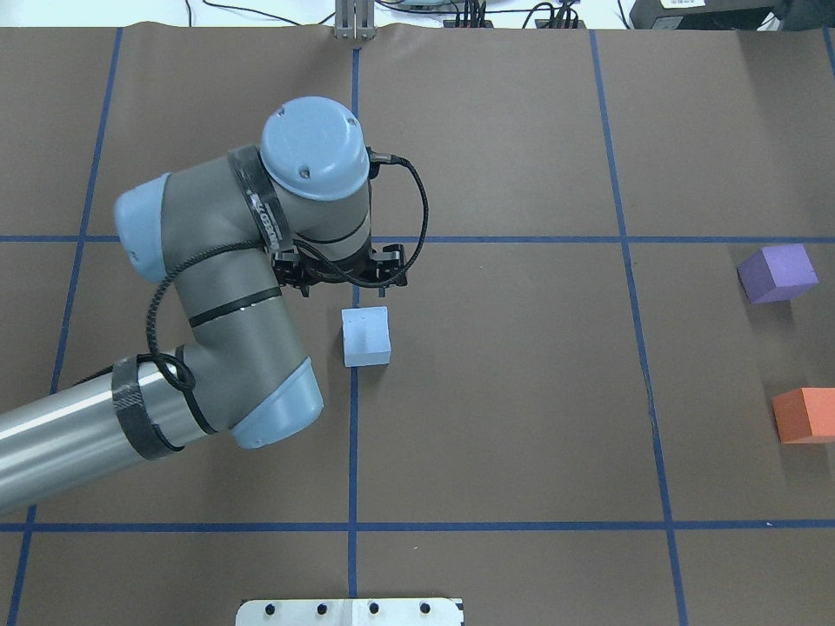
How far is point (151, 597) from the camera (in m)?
0.727
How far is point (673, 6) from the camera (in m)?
1.127
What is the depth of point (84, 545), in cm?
74.1
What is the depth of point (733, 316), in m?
0.860
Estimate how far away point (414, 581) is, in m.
0.735
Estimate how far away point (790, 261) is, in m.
0.826
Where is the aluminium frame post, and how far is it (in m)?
(354, 19), 0.991 m
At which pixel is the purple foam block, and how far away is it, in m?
(773, 272), 0.824 m
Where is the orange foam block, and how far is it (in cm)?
(804, 415), 76.1 cm
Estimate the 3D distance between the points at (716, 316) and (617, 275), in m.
0.144
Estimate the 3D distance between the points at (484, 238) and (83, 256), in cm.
58.8
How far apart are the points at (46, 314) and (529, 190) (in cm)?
72.7
